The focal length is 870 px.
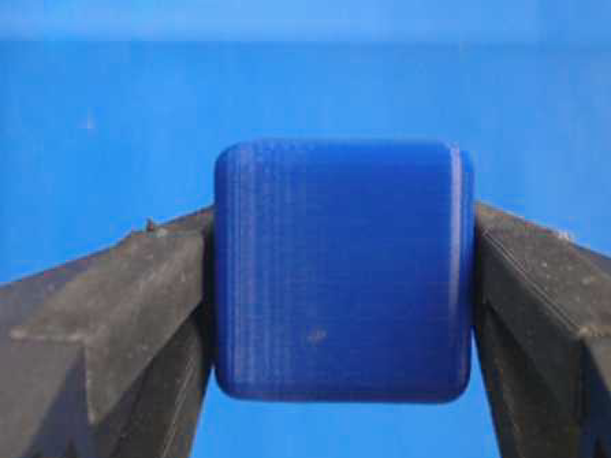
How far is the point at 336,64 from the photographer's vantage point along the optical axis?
0.379 m

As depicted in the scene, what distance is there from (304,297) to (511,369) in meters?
0.034

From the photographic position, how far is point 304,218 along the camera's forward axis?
0.137 m

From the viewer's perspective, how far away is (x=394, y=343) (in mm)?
137

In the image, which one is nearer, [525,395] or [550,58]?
[525,395]

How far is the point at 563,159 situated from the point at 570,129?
0.014m

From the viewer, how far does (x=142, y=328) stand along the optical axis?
0.117m

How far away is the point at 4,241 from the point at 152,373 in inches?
10.56

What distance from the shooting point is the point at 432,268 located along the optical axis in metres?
0.137

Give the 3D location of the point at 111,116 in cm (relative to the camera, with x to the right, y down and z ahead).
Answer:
(-8.5, -4.9, 38.2)

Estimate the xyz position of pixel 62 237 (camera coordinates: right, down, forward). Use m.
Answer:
(-0.105, 0.003, 0.381)

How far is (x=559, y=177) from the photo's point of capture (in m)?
0.374

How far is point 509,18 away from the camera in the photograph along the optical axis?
37.5cm

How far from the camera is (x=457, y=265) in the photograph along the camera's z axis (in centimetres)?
13.7

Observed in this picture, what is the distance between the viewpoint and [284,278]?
0.138m

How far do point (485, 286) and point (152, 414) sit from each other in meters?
0.055

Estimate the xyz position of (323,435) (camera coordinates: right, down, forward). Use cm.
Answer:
(0.8, 8.8, 37.4)

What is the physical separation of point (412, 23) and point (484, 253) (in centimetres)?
25.6

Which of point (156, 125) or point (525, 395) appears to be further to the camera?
point (156, 125)

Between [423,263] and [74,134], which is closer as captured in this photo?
[423,263]

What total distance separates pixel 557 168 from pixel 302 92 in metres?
0.116
